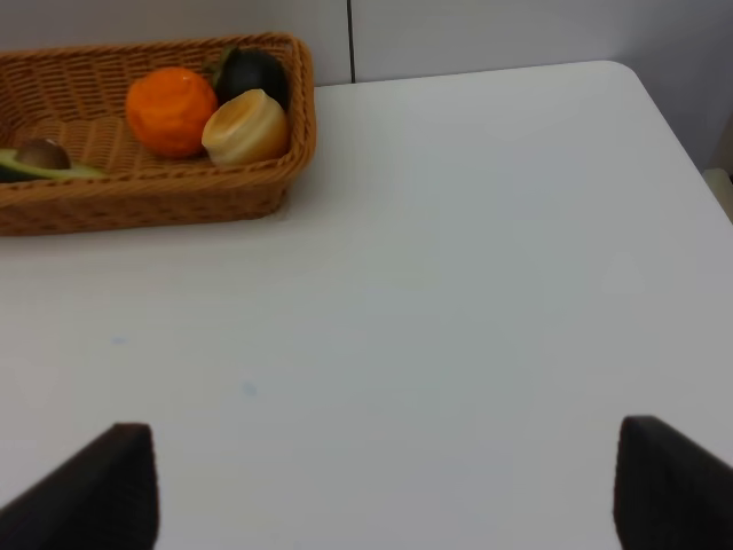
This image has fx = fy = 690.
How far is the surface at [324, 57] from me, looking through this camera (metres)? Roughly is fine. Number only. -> 0.63
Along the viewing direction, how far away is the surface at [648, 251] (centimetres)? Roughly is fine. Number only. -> 49
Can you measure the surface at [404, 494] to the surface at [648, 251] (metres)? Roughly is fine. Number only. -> 0.25
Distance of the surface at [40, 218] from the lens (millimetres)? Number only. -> 509
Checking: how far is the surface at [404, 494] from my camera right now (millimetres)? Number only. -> 381
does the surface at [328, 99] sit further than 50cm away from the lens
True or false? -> True.
